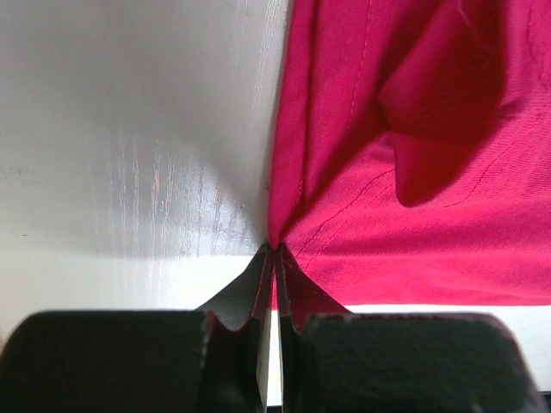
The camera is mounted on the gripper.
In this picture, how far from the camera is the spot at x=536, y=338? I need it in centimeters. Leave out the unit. 26.5
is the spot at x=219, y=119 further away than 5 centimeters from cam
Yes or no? yes
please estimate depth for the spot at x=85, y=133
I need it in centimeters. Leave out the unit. 10.2
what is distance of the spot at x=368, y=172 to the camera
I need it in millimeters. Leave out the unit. 118
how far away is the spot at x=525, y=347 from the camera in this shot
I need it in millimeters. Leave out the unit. 278
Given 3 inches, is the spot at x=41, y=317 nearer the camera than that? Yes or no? yes
